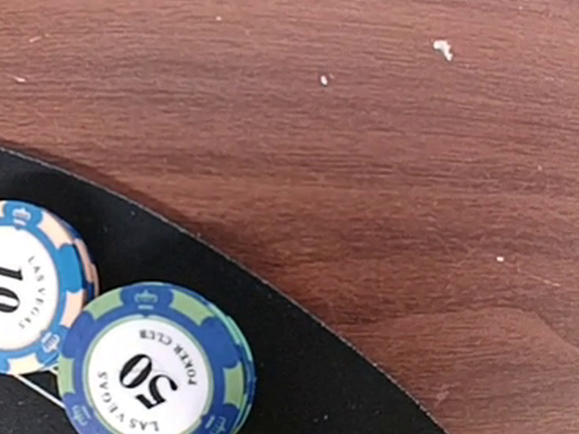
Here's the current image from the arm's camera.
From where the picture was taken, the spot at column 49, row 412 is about 0.115m away.
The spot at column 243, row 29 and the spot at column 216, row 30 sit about 0.007m from each other.
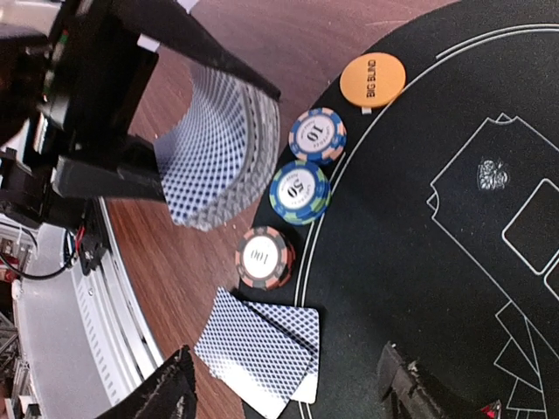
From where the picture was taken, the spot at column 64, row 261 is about 0.382m away.
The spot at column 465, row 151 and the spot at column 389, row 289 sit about 0.092m from each other.
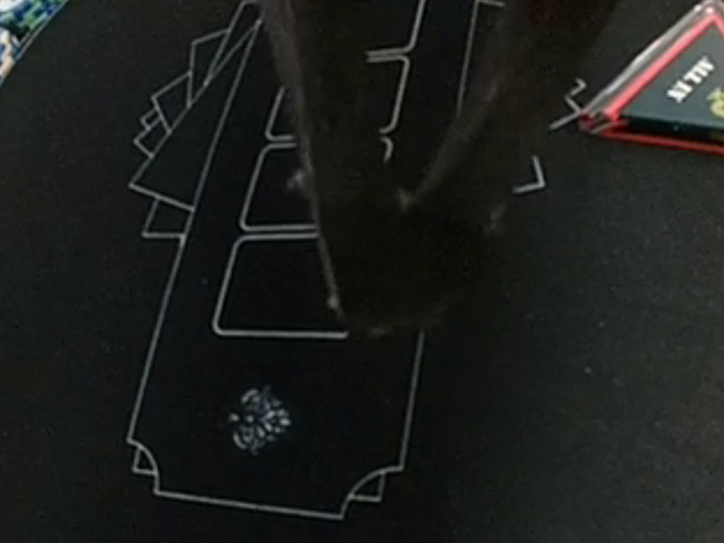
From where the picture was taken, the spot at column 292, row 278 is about 0.229m away.
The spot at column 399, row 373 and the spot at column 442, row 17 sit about 0.132m from each other.
